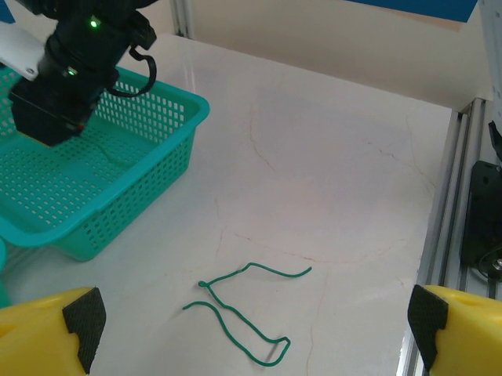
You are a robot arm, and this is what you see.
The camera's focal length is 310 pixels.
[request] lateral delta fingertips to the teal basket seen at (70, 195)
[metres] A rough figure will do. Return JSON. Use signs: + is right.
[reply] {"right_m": -0.25}
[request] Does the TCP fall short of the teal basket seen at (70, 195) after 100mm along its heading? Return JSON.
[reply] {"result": true}
